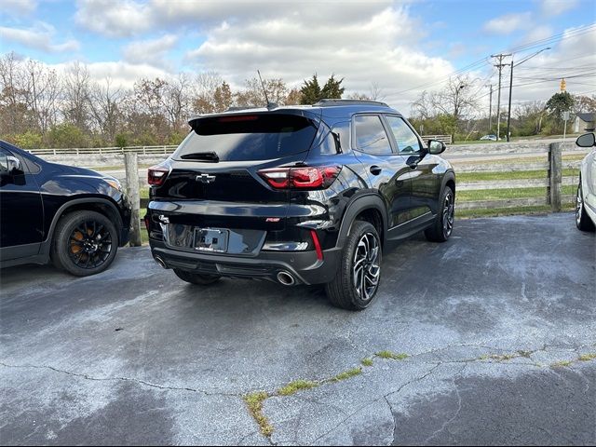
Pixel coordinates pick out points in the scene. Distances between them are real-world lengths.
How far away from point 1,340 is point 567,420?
3911 millimetres

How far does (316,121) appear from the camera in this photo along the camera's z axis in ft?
11.4

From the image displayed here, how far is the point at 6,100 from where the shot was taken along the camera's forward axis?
132 feet

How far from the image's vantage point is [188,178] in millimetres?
3518

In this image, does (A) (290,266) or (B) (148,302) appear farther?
(B) (148,302)

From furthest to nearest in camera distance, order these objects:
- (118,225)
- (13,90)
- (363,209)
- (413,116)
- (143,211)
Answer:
1. (413,116)
2. (13,90)
3. (143,211)
4. (118,225)
5. (363,209)

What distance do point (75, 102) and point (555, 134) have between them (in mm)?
56373

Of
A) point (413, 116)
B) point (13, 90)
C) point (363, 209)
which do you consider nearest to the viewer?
point (363, 209)

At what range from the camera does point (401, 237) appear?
461 centimetres

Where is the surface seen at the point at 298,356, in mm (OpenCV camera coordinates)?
(3, 916, 3076)

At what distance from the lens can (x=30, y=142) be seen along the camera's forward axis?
36438 millimetres

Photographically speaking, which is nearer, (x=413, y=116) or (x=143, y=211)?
(x=143, y=211)

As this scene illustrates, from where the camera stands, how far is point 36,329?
369 centimetres

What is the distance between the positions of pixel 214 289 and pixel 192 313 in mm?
625

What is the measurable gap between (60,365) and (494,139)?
5932 cm

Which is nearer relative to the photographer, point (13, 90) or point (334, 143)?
point (334, 143)

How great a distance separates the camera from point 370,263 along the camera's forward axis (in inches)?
154

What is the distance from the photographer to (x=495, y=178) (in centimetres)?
1320

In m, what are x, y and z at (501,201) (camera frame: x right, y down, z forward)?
(3.79, -0.41, 8.30)

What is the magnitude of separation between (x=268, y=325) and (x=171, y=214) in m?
1.19

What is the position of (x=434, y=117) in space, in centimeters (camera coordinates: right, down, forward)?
(1788, -1385, 5838)

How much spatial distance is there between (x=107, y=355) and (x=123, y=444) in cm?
107

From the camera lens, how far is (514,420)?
2342 millimetres
